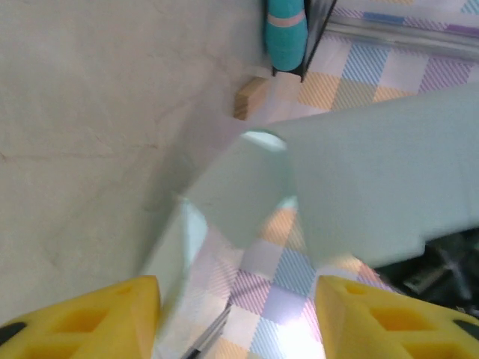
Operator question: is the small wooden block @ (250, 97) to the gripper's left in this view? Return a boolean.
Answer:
false
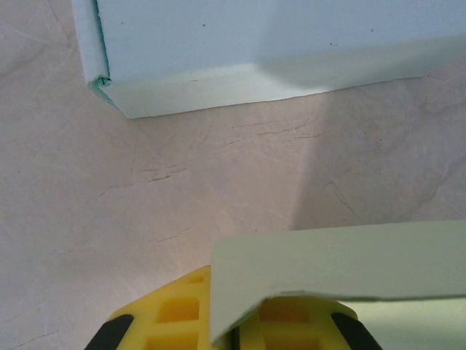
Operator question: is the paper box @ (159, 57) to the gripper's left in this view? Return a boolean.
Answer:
true
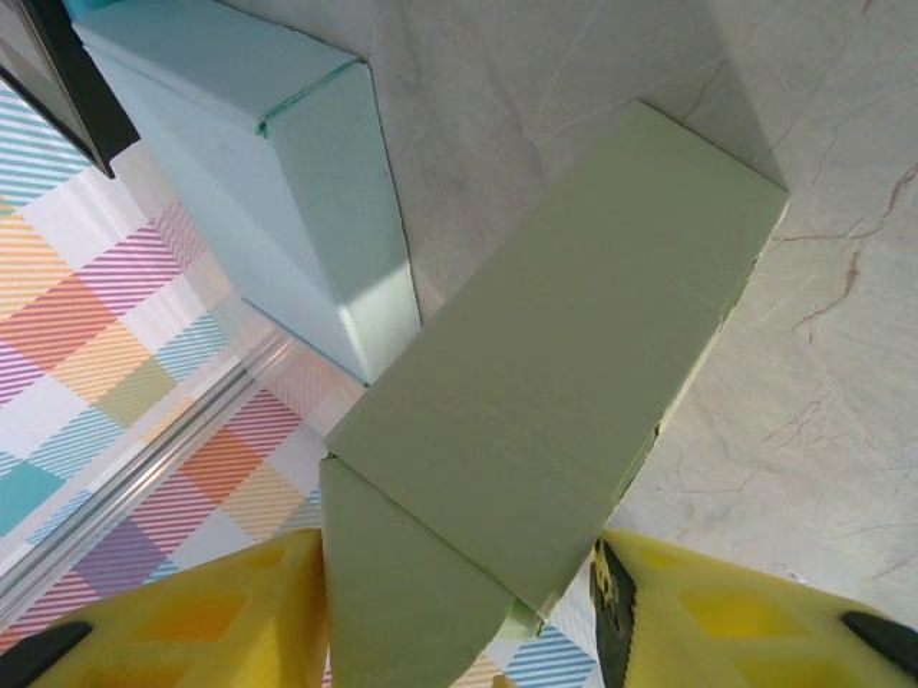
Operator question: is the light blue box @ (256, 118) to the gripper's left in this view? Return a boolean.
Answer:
true
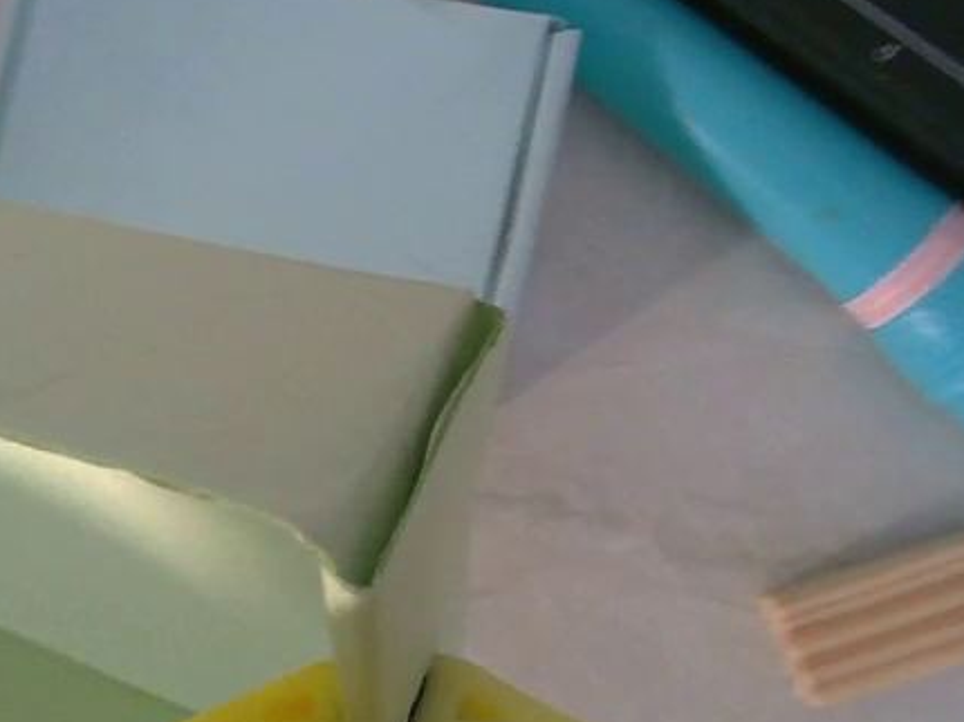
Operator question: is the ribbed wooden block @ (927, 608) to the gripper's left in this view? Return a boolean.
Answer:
false
